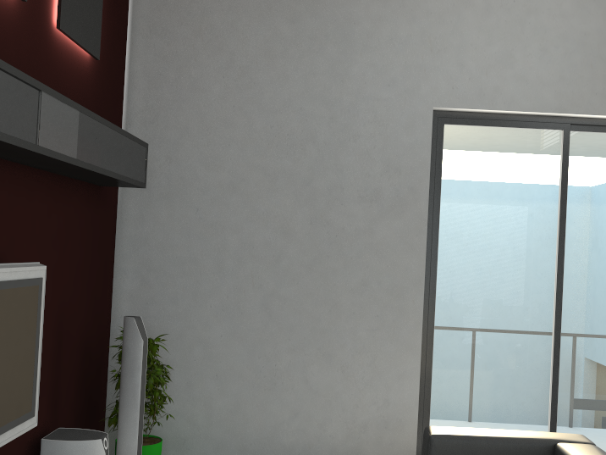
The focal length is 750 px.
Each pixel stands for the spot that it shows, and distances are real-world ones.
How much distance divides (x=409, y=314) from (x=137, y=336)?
6.40 ft

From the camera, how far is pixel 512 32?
17.7 feet

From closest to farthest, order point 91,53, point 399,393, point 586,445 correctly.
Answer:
point 586,445 < point 91,53 < point 399,393

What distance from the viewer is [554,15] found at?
17.7 feet

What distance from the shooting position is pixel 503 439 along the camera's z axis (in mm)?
4037

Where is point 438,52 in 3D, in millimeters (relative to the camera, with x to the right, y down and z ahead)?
(985, -1269, 5427)

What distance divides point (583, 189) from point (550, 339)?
1128mm

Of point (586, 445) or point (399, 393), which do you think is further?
point (399, 393)

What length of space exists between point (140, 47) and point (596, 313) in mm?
3854

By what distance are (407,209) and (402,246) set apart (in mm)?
265

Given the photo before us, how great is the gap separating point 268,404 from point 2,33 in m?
3.08

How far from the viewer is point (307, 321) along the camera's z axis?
541 cm

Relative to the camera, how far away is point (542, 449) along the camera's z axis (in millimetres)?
4012

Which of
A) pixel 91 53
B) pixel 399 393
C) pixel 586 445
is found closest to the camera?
pixel 586 445

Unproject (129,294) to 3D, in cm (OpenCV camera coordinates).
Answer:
(-126, 48, 547)

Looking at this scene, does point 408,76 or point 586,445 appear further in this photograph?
point 408,76

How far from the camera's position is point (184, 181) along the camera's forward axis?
5479 millimetres

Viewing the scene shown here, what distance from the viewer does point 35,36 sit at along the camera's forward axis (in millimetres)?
3922

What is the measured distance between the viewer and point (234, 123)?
548 cm

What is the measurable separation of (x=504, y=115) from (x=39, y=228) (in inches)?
131

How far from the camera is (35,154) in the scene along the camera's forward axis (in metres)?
3.33

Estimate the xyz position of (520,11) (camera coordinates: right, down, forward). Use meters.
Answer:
(1.58, -1.56, 5.41)

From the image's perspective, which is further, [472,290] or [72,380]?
[472,290]
